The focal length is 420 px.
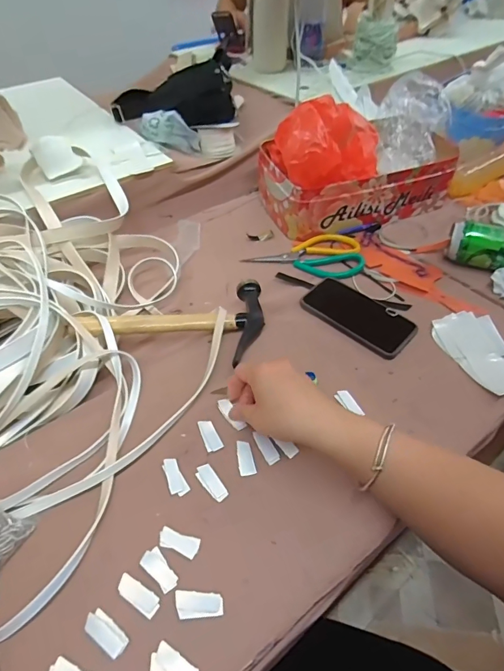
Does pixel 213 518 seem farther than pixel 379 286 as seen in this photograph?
No

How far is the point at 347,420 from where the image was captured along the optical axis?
15.07 inches

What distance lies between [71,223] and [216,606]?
0.530m

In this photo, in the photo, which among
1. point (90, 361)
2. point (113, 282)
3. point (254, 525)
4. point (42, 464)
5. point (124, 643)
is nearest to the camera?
point (124, 643)

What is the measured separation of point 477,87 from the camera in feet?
2.861

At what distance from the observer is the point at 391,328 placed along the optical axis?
569 millimetres

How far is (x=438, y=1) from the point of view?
1106 mm

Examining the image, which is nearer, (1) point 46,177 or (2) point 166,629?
(2) point 166,629

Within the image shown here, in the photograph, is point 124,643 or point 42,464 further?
point 42,464

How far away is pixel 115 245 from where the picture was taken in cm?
62.9

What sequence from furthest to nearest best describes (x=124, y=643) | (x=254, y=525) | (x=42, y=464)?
(x=42, y=464)
(x=254, y=525)
(x=124, y=643)

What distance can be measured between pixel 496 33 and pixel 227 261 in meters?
1.236

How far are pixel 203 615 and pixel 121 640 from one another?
0.214 feet

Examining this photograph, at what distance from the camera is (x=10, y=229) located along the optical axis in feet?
1.989

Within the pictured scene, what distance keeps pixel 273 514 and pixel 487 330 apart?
0.382 meters

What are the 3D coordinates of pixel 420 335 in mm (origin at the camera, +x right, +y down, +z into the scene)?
(228, 0, 569)

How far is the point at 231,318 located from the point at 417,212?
1.421 feet

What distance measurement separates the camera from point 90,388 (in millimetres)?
481

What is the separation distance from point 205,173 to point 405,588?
3.220ft

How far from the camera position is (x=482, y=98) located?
2.871 feet

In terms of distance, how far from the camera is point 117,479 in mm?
413

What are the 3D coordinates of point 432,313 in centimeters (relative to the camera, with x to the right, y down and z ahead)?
(25.7, -3.2, 59.8)

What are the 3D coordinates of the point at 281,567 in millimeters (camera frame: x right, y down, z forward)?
(26, 205, 371)
